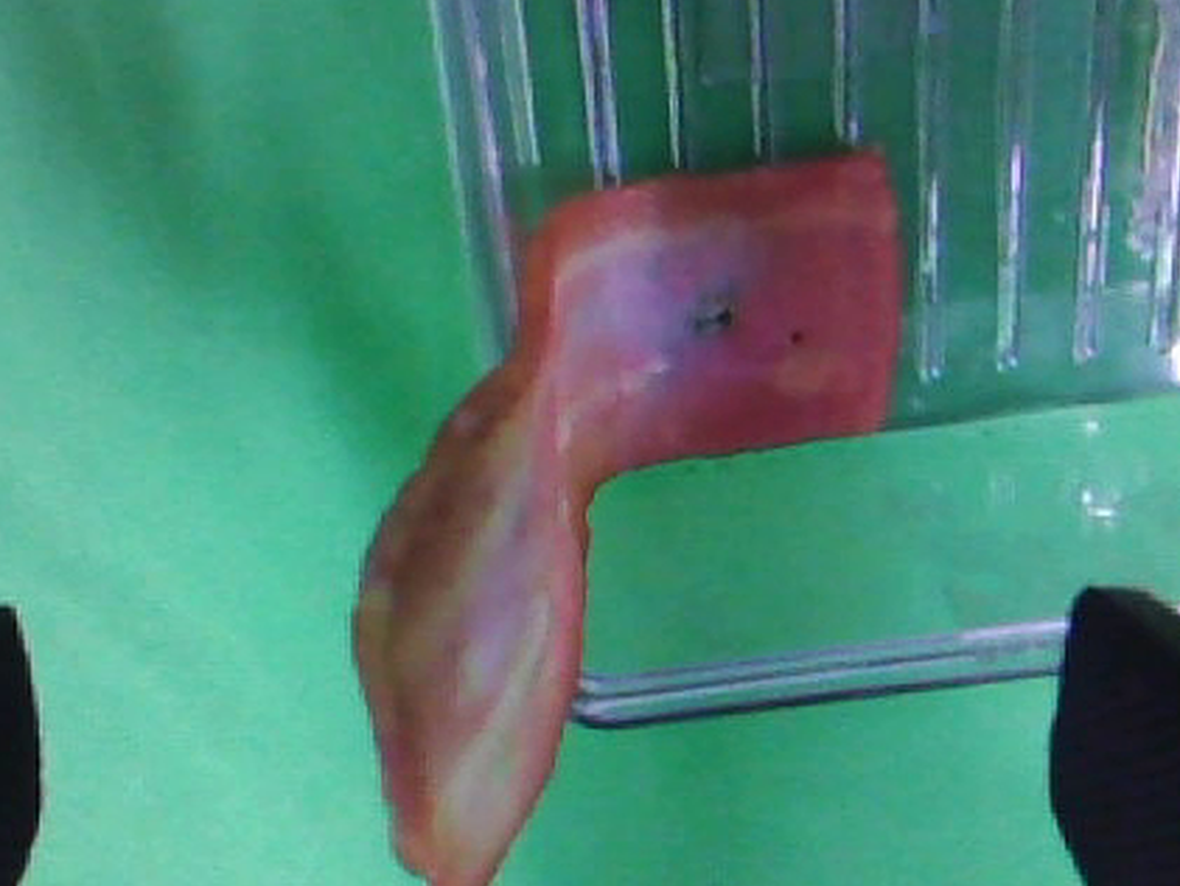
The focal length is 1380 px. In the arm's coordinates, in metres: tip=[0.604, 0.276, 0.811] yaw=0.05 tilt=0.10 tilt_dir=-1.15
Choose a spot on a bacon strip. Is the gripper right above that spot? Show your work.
Bacon strip: at (623, 452)
Spot straight below the gripper: (536, 600)
Gap right in the picture ≈ 0.015 m
Gap up in the picture ≈ -0.018 m, after correcting for the viewing angle (in raw pixels, the point is above the landing spot)
Picture right, in the arm's axes = (cos(yaw), sin(yaw)) = (cos(0.05), sin(0.05)) = (0.999, 0.050)
Picture up, in the arm's axes = (-sin(yaw), cos(yaw)) = (-0.050, 0.999)
Move = gap right × picture right + gap up × picture up = 0.015 × (0.999, 0.050) + (-0.018) × (-0.050, 0.999) = (0.016, -0.017) m
Goal = tip + move = (0.604, 0.276) + (0.016, -0.017) = (0.620, 0.259) m
Length of the move = √(0.016² + (-0.017)²) = 0.023 m
Lined up (within 0.02 m)? 0.023 ≥ 0.02, so no
